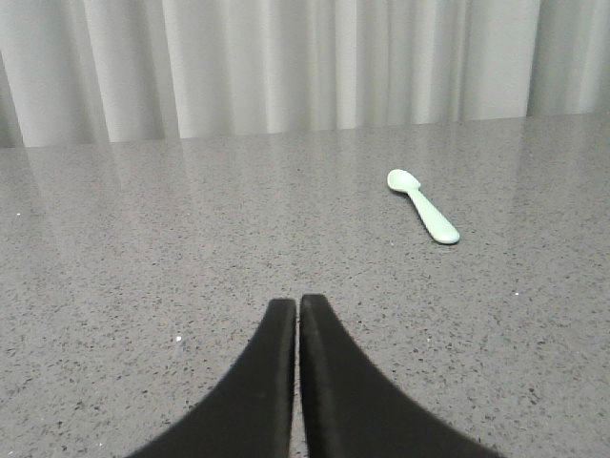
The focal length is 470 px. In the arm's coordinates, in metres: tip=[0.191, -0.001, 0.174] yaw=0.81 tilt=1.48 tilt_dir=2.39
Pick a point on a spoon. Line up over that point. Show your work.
Spoon: at (424, 205)
Spot straight below the gripper: below the picture
Offset right in the picture: about 0.125 m
Offset up in the picture: about 0.308 m
Picture right, in the arm's axes = (cos(yaw), sin(yaw)) = (cos(0.81), sin(0.81)) = (0.689, 0.724)
Picture up, in the arm's axes = (-sin(yaw), cos(yaw)) = (-0.724, 0.689)
Move = offset right * picture right + offset up * picture up = 0.125 * (0.689, 0.724) + 0.308 * (-0.724, 0.689) = (-0.137, 0.303) m
New position = tip + move = (0.191, -0.001) + (-0.137, 0.303) = (0.054, 0.302) m
Length of the move = sqrt((-0.137)^2 + 0.303^2) = 0.333 m
Lined up to begin with (within 0.02 m)? 0.333 >= 0.02, so no
